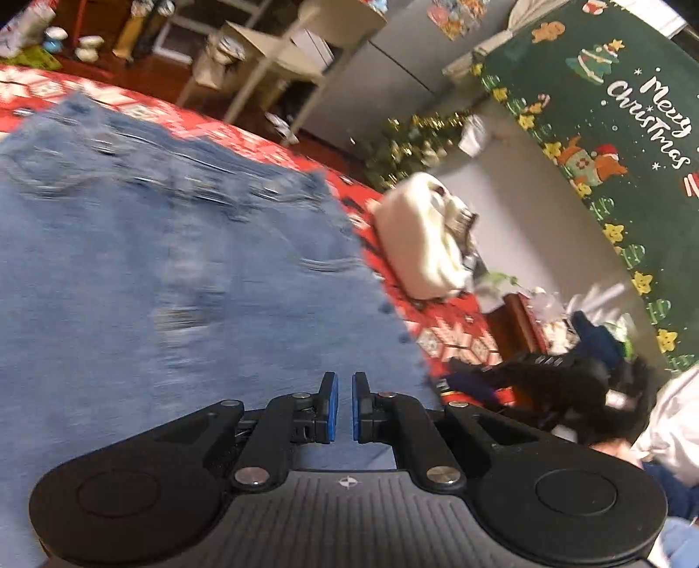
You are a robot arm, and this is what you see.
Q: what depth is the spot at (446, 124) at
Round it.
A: Estimated at 52in.
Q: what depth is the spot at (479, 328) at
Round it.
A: Estimated at 19in.
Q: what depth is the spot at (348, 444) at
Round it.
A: Estimated at 9in.
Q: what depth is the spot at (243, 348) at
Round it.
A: Estimated at 8in.
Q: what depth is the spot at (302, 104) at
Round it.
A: Estimated at 56in.
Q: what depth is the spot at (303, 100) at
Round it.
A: Estimated at 56in.
